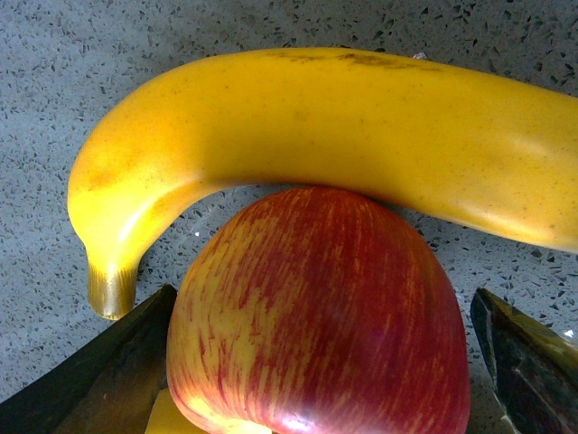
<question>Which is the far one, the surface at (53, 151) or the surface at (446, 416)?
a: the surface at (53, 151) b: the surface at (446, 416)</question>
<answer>a</answer>
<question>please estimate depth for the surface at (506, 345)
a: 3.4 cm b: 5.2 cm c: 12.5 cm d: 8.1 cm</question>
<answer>d</answer>
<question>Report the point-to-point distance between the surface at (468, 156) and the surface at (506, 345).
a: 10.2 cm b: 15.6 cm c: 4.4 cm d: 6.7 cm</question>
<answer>c</answer>
